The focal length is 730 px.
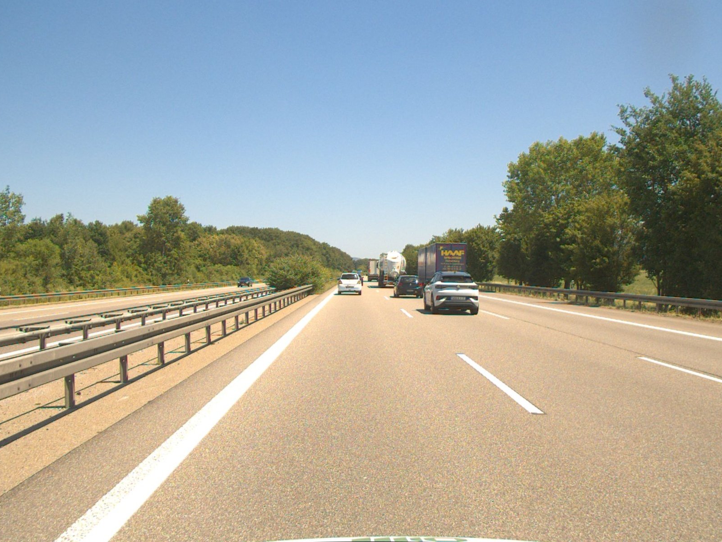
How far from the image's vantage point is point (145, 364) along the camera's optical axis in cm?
1249

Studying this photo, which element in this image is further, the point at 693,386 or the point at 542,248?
the point at 542,248

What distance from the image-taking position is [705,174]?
3426cm

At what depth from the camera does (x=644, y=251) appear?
43521 mm

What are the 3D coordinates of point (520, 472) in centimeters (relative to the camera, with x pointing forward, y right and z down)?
(571, 125, 151)

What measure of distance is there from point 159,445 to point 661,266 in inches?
1527

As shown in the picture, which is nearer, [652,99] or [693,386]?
[693,386]

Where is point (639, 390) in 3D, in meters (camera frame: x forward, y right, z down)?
(9.81, 3.77, 1.54)

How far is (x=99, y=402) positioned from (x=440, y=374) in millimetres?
4942

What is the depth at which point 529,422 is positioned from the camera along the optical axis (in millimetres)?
7531

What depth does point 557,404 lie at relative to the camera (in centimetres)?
863

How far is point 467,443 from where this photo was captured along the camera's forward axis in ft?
21.6

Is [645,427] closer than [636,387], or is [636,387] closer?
[645,427]

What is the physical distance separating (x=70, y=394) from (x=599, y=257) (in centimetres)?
4618

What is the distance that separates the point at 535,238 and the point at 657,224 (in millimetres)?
28904

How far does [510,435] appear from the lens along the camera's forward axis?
275 inches

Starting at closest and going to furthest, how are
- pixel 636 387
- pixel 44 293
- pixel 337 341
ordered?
pixel 636 387, pixel 337 341, pixel 44 293

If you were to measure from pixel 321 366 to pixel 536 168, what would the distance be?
187 feet

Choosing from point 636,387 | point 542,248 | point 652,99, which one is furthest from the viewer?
point 542,248

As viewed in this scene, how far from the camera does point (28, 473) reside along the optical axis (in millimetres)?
5599

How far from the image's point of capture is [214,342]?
16.4 metres

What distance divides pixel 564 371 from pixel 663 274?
30.5m

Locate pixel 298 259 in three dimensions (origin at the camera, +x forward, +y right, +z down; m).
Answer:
(51.35, -4.39, -0.81)
